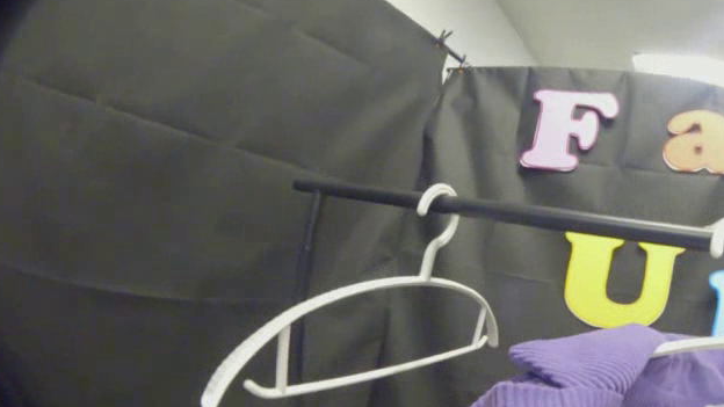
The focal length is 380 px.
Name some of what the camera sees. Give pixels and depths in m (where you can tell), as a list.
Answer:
- black rail (622, 227): 0.212 m
- purple ribbed knit garment (678, 406)
- empty white hanger (353, 335)

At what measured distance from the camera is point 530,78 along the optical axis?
1159 millimetres

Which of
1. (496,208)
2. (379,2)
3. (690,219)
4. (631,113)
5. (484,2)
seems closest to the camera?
(496,208)

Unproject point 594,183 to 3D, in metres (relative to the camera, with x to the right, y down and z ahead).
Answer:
(0.647, -0.072, 0.890)

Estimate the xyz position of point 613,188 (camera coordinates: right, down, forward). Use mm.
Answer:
(688, -57, 853)

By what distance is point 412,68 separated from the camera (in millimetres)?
1268

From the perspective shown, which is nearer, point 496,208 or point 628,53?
point 496,208

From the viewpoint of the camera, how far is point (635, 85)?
0.917 metres

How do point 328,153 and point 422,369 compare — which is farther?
point 328,153

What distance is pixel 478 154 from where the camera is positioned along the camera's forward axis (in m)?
1.129

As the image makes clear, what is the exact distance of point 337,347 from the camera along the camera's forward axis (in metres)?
0.923

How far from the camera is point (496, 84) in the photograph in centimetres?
123.0

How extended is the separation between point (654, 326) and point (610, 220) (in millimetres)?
745

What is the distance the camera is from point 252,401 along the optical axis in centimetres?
78.6

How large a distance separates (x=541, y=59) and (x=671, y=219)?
116.44 inches

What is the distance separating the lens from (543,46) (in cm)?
281.1

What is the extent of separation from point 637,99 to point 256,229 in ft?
3.929

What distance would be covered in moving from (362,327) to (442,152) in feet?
2.161
